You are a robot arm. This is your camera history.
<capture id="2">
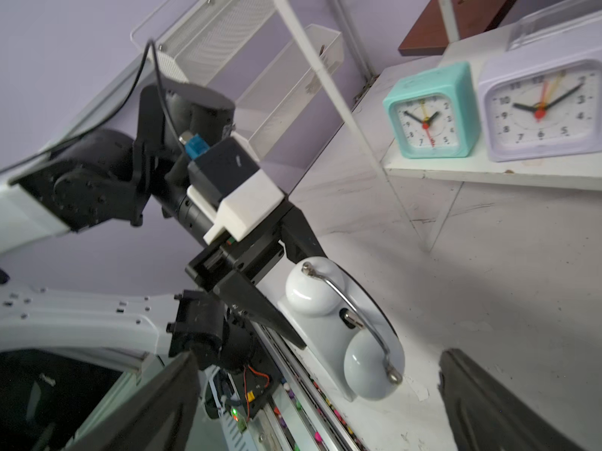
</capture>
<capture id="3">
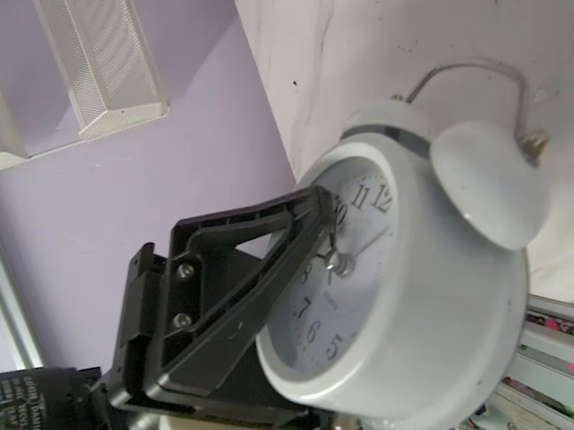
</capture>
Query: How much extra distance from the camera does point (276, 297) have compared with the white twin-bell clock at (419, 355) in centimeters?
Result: Roughly 4.4 cm.
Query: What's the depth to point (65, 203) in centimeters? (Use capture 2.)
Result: Roughly 22.2 cm.
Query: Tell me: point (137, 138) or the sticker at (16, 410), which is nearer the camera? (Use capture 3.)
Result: The sticker at (16, 410).
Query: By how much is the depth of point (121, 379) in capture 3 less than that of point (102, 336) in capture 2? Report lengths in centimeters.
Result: 16.4 cm.
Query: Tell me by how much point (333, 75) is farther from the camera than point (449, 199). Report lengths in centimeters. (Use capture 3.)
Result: Roughly 28.8 cm.
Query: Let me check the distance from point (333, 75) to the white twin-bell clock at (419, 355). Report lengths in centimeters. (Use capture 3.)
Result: Roughly 32.5 cm.
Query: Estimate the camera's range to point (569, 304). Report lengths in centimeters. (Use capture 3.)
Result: Roughly 23.5 cm.
